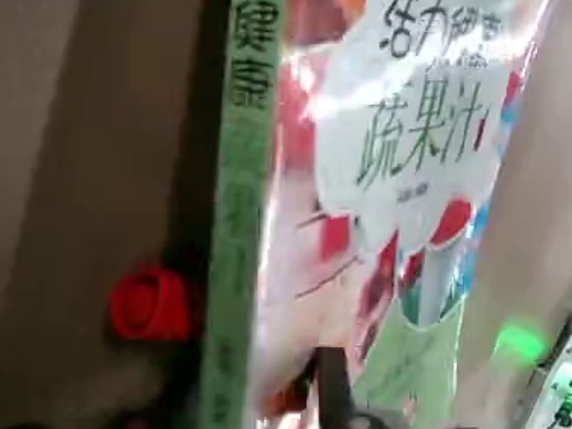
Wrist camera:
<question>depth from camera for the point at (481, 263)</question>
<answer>14.2 in</answer>
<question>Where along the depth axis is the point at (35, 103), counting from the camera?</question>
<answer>4.1 in</answer>
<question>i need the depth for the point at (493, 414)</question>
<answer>25.0 in</answer>
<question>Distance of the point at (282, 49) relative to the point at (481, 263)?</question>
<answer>11.3 in</answer>
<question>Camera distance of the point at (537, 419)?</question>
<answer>31.3 in</answer>
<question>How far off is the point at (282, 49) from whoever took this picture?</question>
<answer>4.2 in</answer>
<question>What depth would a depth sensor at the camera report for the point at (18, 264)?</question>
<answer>4.5 in</answer>
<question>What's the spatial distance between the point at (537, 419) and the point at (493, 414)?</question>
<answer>8.2 in</answer>
